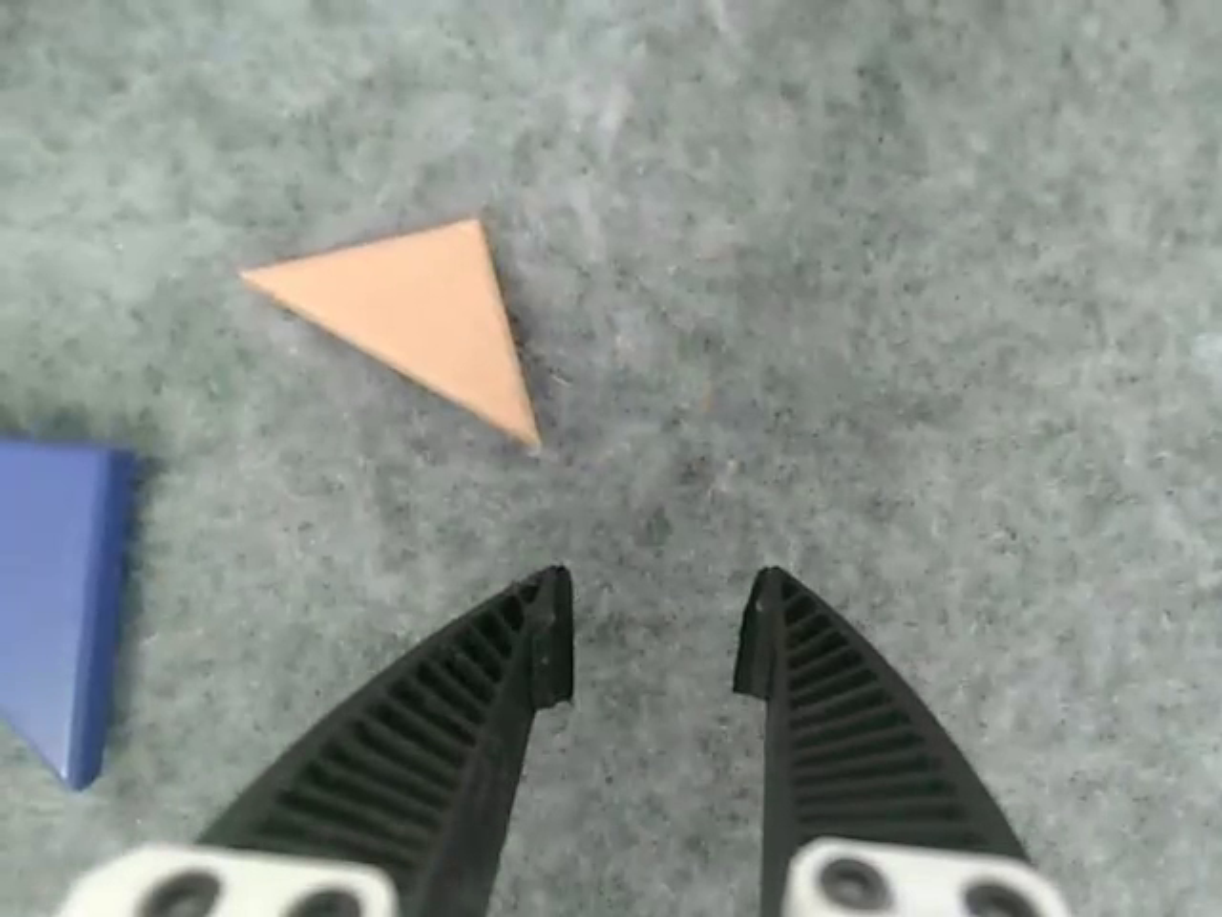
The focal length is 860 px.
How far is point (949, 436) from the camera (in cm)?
13.9
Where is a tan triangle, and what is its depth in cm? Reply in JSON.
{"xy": [413, 300], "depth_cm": 12.2}
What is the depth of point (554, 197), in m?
0.133
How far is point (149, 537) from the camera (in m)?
0.128
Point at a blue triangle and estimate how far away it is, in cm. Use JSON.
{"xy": [65, 495], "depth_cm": 11.8}
